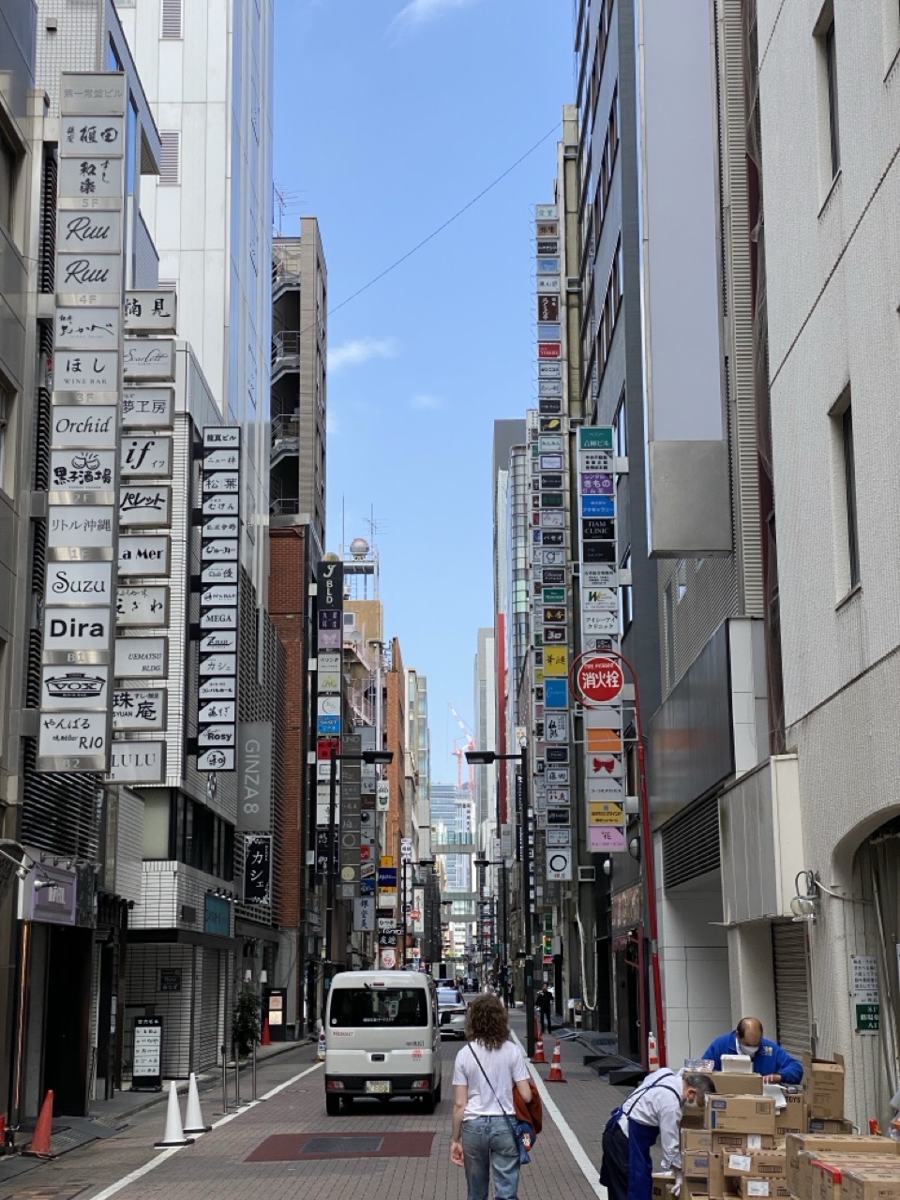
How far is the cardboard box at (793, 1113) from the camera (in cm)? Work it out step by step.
Edges: (792, 1091), (792, 1132)
True size ~ 30.2 cm
Size in pixels = 1132 - 1091 = 41 px
Focal length ~ 1640 px
Distance = focal length * true size / size in pixels = 1640 * 30.2 / 41 = 1208.0 cm
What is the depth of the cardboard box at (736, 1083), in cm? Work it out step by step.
Edges: (713, 1082), (763, 1085)
True size ~ 37.6 cm
Size in pixels = sqrt((763 - 713)**2 + (1085 - 1082)**2) = 50 px
Distance = focal length * true size / size in pixels = 1640 * 37.6 / 50 = 1233.3 cm
